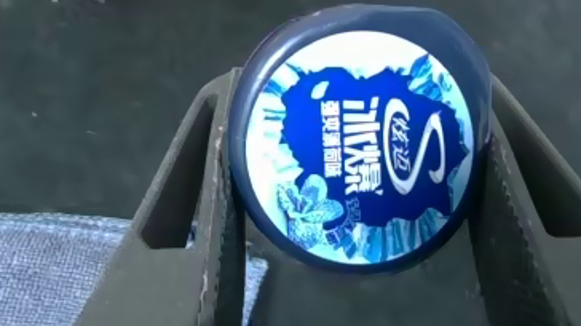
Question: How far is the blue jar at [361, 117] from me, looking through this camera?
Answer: Depth: 8.8 centimetres.

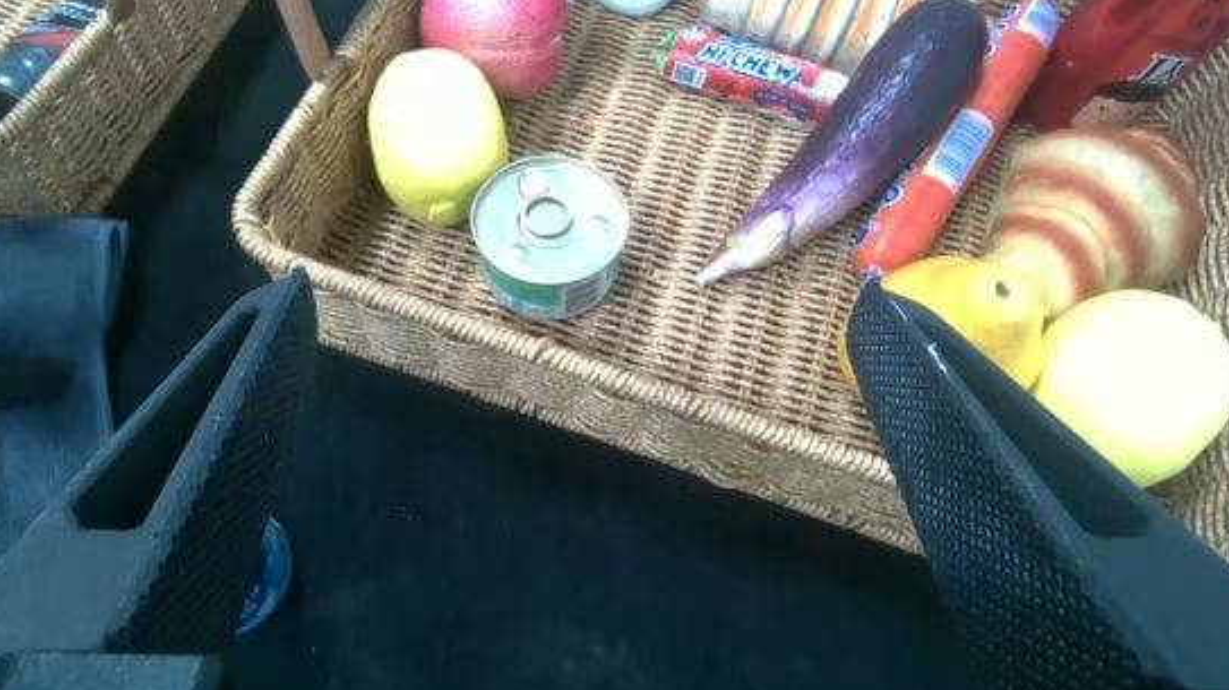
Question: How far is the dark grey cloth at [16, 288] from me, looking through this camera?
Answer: Depth: 31.0 centimetres.

